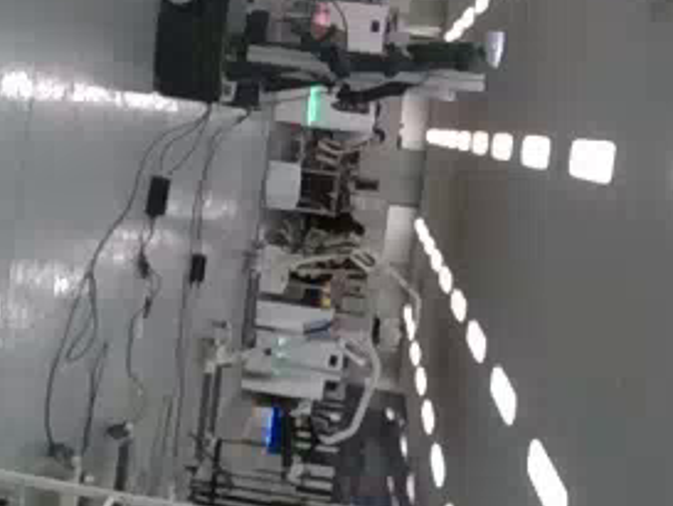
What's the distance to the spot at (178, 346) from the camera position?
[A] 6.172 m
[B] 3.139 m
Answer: [A] 6.172 m
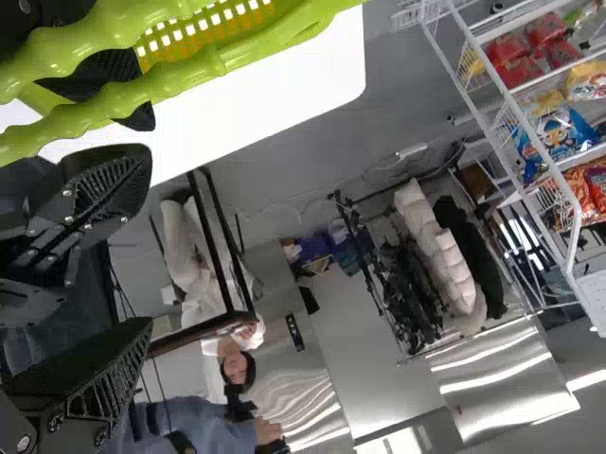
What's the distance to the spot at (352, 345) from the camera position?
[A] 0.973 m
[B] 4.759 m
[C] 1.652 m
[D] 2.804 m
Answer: [B] 4.759 m
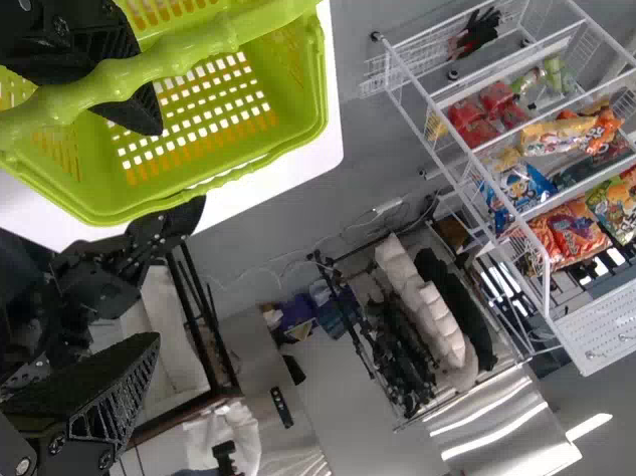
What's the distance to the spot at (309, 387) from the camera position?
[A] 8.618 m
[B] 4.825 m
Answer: [B] 4.825 m
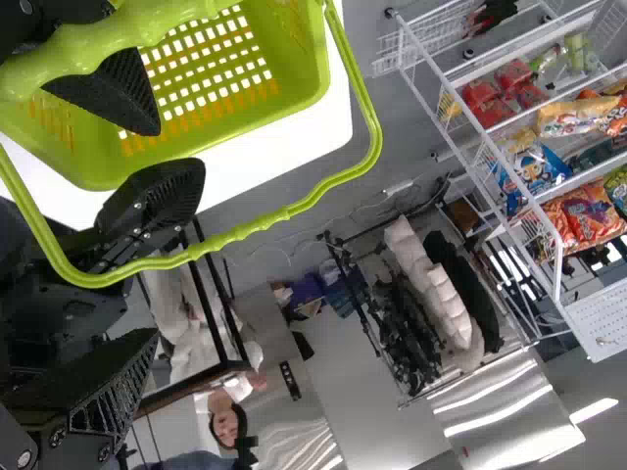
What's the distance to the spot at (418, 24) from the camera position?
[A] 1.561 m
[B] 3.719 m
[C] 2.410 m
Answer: [A] 1.561 m
